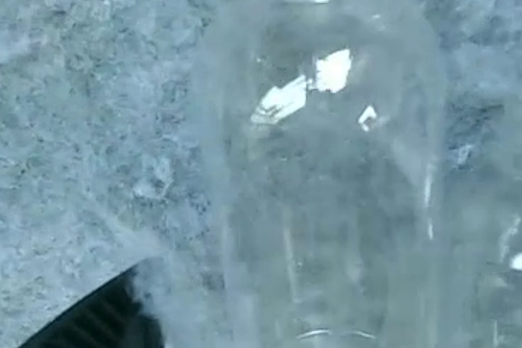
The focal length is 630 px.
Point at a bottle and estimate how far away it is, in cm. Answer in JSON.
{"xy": [323, 90], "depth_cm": 11.5}
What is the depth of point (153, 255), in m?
0.15
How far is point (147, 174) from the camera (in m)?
0.14
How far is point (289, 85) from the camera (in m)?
0.12
